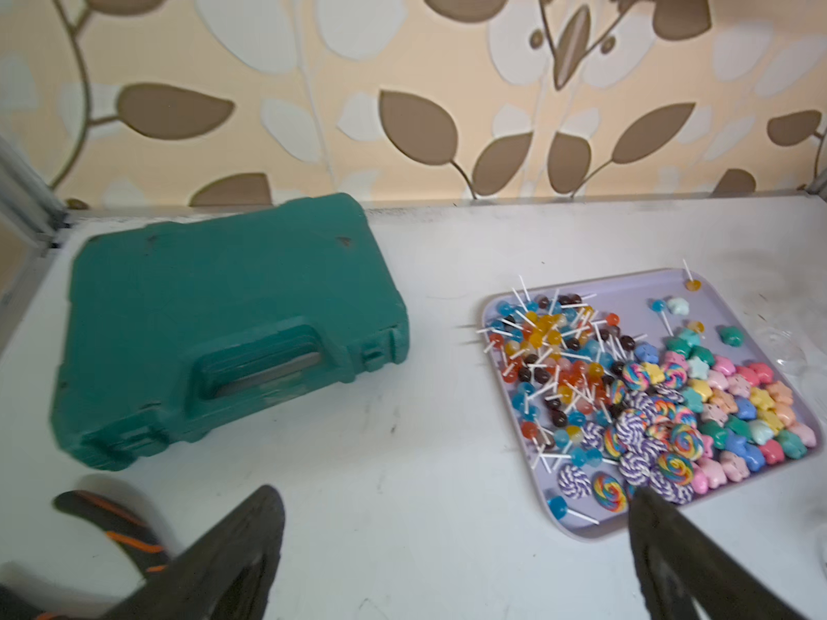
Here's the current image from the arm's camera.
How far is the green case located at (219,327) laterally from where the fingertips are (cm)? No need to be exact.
19 centimeters to the left.
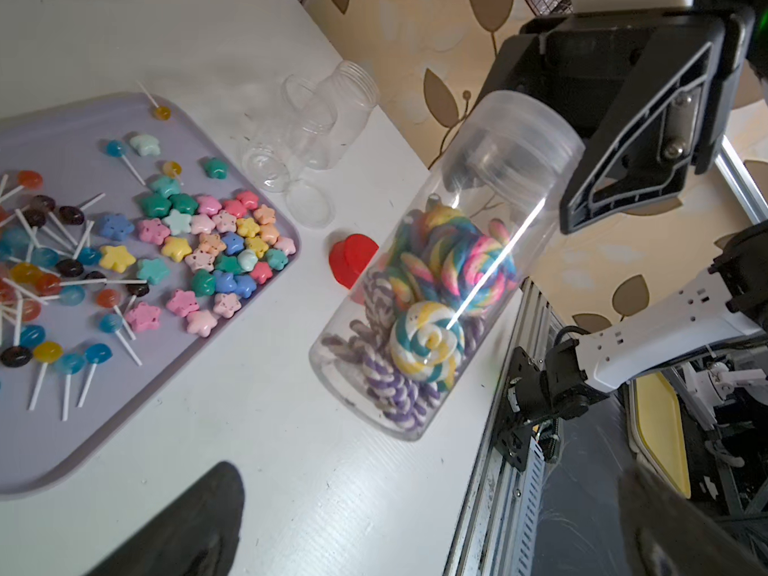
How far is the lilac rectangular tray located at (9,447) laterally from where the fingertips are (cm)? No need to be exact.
26 centimeters to the left.
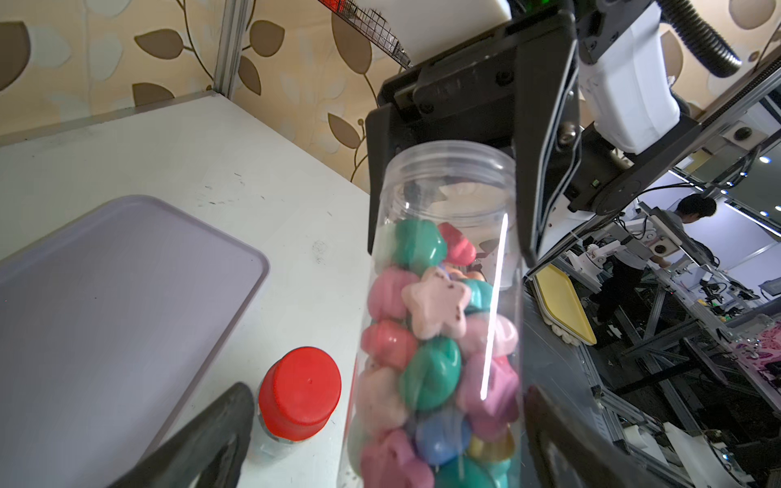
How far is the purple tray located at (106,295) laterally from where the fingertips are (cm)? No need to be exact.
32 centimeters to the left.
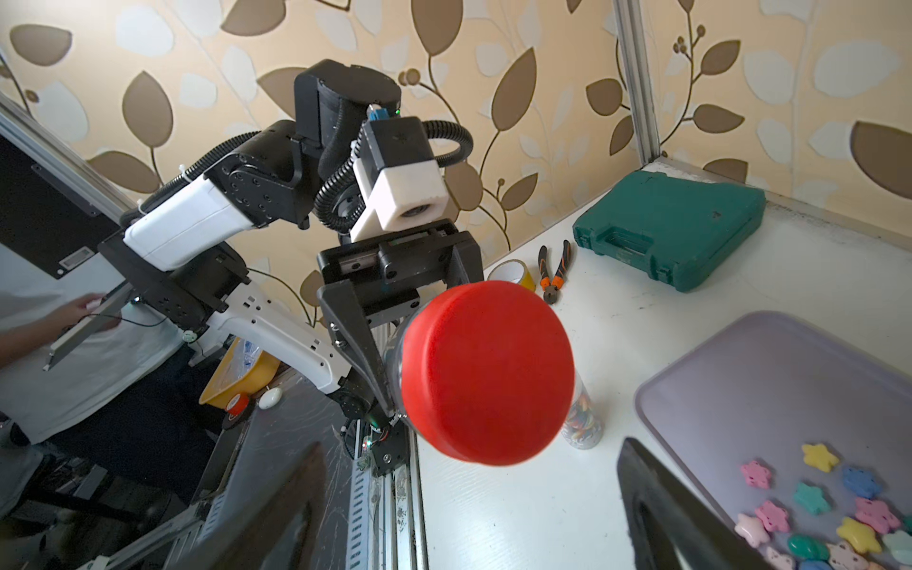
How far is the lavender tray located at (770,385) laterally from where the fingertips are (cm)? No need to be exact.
34 centimeters to the right.
